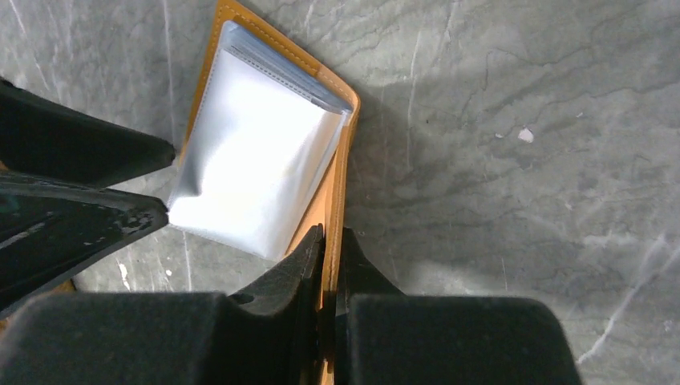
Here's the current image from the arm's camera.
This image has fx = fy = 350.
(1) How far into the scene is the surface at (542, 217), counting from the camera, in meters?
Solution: approximately 0.118 meters
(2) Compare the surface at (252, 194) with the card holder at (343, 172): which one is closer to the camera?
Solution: the card holder at (343, 172)
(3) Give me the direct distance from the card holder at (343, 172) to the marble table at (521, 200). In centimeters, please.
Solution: approximately 6.4 centimeters
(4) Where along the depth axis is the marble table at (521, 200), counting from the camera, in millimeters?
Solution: approximately 119 millimeters
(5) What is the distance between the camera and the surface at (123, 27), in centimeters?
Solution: approximately 20.3 centimeters
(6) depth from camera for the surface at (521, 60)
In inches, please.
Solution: approximately 4.2 inches
